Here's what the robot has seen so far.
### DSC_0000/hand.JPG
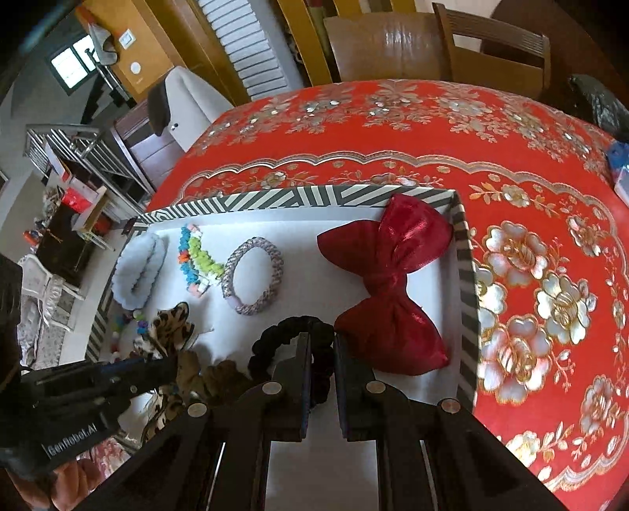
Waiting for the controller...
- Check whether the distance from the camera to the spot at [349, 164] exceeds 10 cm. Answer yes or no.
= yes
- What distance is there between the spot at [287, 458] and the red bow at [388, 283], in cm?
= 12.3
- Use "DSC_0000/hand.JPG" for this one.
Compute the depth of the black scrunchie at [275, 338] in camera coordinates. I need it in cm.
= 14.2
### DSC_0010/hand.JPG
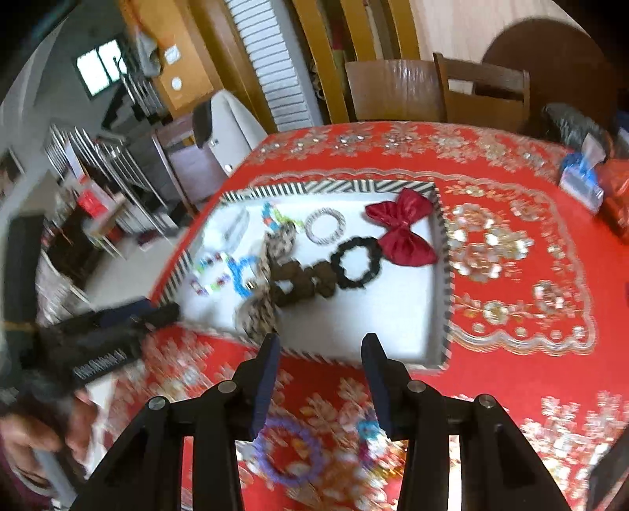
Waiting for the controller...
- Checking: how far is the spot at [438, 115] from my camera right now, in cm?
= 68.1
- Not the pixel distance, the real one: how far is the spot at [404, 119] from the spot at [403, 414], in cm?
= 102.1
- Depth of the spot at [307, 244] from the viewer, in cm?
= 30.1
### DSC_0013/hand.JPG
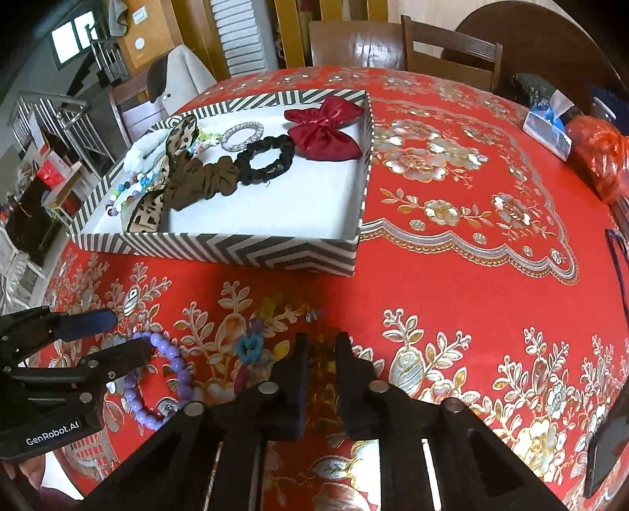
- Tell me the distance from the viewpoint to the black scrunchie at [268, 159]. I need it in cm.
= 21.0
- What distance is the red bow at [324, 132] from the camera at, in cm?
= 19.8
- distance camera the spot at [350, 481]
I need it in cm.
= 9.3
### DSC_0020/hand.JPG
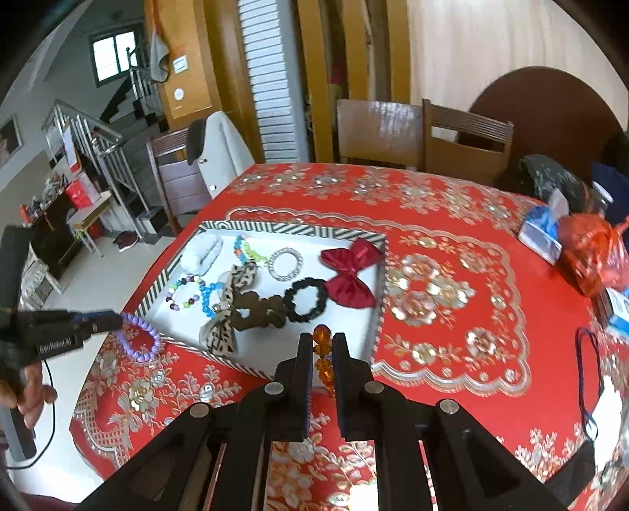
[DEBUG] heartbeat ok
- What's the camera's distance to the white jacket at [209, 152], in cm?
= 79.0
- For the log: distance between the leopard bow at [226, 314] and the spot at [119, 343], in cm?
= 22.3
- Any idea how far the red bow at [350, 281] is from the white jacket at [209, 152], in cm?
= 83.4
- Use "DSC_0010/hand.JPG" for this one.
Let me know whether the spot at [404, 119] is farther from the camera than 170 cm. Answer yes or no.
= no
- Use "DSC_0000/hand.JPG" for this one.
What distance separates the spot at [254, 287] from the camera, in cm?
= 17.7
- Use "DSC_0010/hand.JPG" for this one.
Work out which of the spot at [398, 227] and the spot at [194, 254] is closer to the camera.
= spot at [398, 227]
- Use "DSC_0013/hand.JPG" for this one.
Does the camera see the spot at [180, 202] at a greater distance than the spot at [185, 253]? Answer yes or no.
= yes
